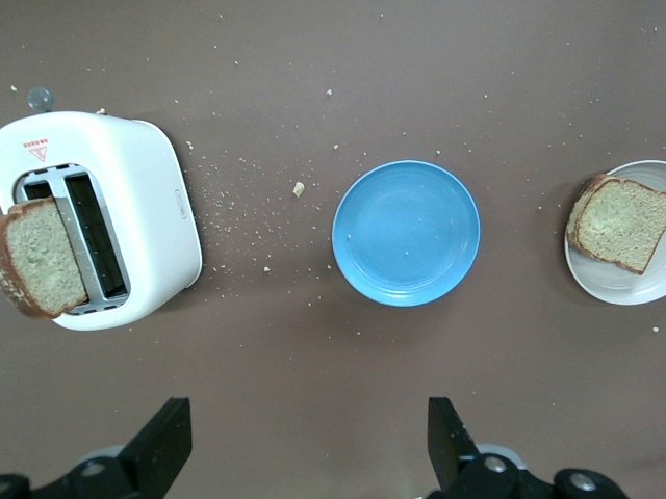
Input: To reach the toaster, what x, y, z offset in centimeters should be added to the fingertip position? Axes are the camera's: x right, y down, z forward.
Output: (-21.0, -14.3, 22.5)
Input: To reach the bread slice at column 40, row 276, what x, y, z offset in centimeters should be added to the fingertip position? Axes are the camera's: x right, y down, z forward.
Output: (-25.8, -4.2, 19.8)
